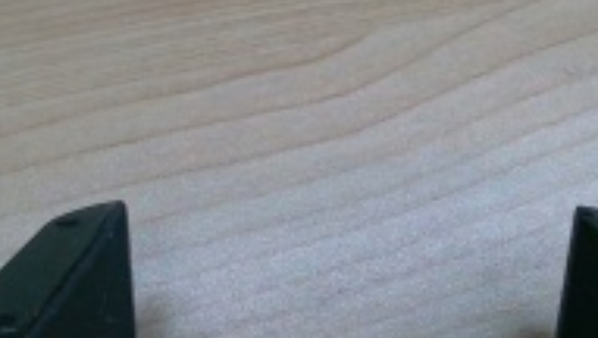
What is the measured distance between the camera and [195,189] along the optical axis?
0.124 meters

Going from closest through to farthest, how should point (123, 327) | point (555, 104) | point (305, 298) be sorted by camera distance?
point (123, 327) → point (305, 298) → point (555, 104)

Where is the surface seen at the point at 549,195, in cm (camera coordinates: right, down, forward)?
(4.6, 0.5, 12.6)

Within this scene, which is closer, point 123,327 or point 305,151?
point 123,327

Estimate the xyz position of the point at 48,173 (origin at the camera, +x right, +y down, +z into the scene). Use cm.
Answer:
(-4.6, 0.1, 12.4)

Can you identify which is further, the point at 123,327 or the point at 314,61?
the point at 314,61

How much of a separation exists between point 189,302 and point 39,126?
0.154 feet

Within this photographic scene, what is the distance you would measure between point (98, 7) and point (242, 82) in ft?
0.121

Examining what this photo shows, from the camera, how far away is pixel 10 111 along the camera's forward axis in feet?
0.431

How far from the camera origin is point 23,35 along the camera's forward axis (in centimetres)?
14.1

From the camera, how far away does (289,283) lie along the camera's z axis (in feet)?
0.377

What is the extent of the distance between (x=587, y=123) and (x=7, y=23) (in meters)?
0.120

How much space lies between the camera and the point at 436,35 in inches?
5.71

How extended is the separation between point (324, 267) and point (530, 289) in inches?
1.40

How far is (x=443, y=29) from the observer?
0.480ft

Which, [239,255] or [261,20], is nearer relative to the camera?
[239,255]

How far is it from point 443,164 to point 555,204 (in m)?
0.022

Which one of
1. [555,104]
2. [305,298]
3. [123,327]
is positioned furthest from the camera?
[555,104]

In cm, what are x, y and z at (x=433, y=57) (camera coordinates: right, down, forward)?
(2.8, -2.3, 14.2)

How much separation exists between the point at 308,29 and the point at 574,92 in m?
0.055

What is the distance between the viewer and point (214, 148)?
0.422 feet

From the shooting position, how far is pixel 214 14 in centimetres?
14.6

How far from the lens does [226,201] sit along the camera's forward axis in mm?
123
